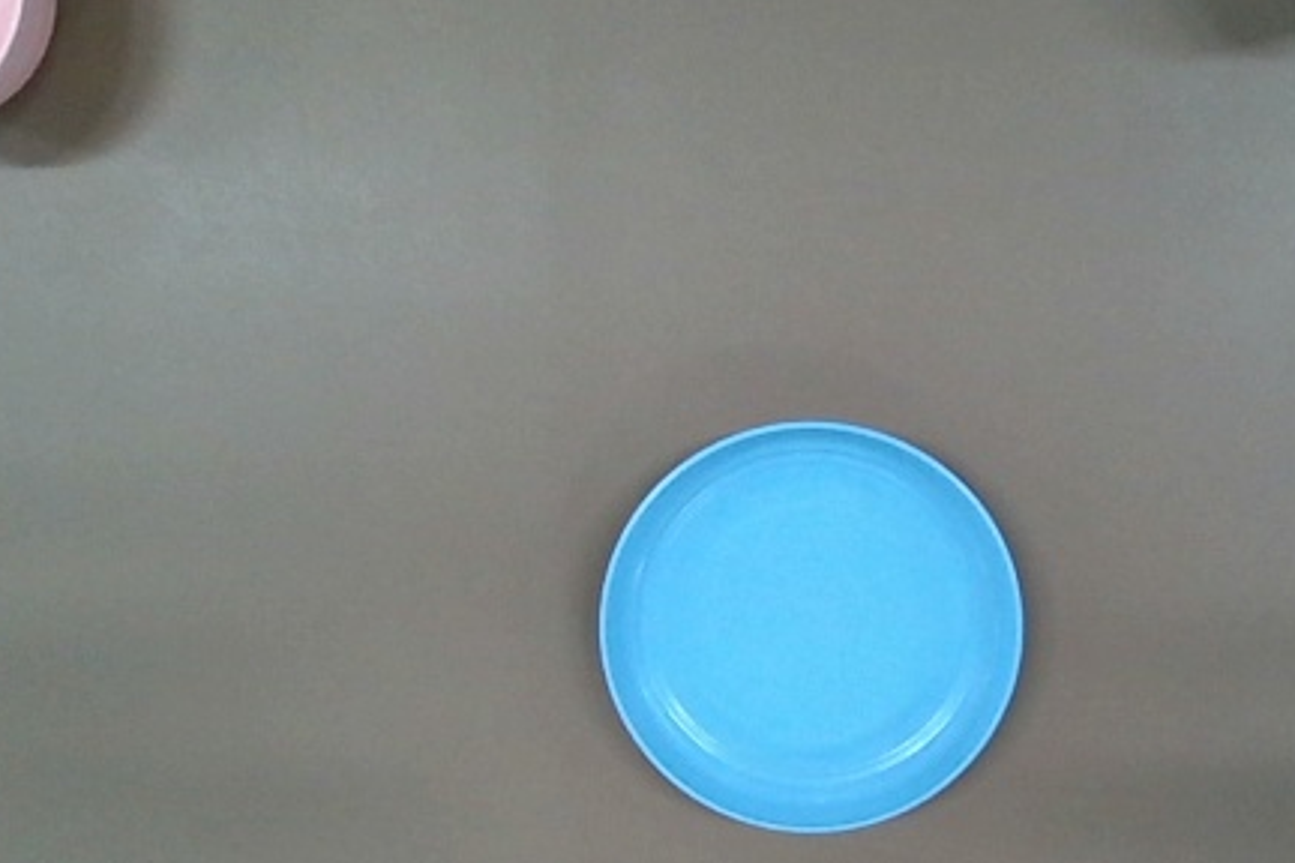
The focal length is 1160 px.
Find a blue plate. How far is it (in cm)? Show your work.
Location: (813, 597)
Edges: (601, 627), (1020, 627)
Size in the image = 1020 - 601 = 419 px
True size ≈ 20.0 cm
Distance from the camera = focal length · true size / size in the image = 1160 · 20.0 / 419 = 55.4 cm
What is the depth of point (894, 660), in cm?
56.6
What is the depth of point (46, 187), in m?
0.542
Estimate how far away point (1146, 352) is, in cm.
53.9
